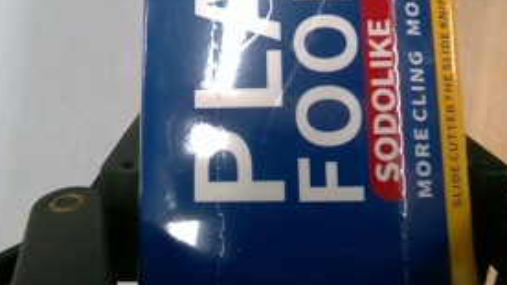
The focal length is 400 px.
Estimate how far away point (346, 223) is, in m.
0.07
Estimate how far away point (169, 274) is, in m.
0.07
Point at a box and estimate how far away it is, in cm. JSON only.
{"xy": [296, 89], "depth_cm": 7.6}
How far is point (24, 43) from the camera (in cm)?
16.3
